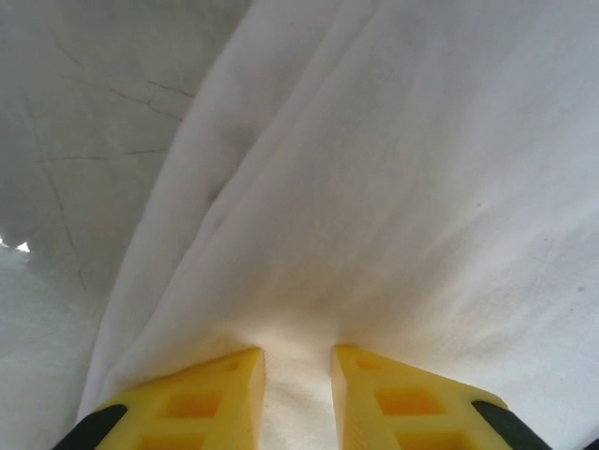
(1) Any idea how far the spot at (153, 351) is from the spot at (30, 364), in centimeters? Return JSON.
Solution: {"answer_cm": 2.4}
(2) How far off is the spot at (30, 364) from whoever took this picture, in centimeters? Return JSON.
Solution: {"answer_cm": 7.5}
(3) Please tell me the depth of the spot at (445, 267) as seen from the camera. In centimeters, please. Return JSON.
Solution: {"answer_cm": 10.6}
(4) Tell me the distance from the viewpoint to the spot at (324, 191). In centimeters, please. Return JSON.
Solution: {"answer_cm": 7.9}
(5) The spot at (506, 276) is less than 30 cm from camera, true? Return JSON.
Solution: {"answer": true}
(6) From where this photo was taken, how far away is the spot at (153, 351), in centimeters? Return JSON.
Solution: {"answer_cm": 8.1}
